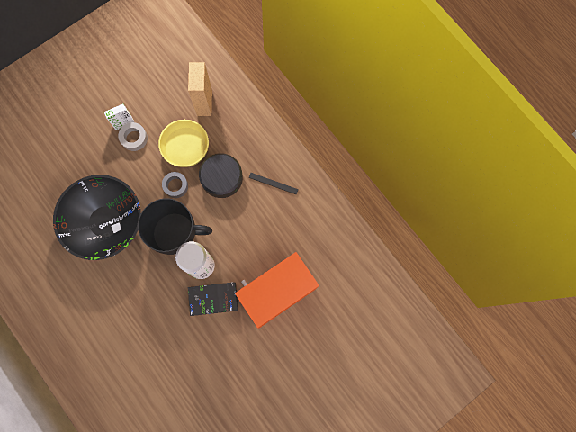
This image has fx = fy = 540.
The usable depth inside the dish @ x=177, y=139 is 2 cm.
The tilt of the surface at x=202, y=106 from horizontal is 90°.
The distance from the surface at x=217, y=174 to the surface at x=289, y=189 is 15 cm.
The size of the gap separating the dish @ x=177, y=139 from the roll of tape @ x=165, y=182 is 1 cm.
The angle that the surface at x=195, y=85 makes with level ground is 2°.
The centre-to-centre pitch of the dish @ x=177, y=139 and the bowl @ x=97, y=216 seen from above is 22 cm.
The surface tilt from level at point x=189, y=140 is 0°.
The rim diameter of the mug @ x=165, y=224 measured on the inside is 10 cm.
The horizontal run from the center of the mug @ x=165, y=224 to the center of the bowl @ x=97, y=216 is 14 cm.
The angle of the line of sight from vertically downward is 12°.
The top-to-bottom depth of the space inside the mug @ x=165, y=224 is 9 cm.
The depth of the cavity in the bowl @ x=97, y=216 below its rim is 5 cm.
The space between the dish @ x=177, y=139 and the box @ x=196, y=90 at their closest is 2 cm.
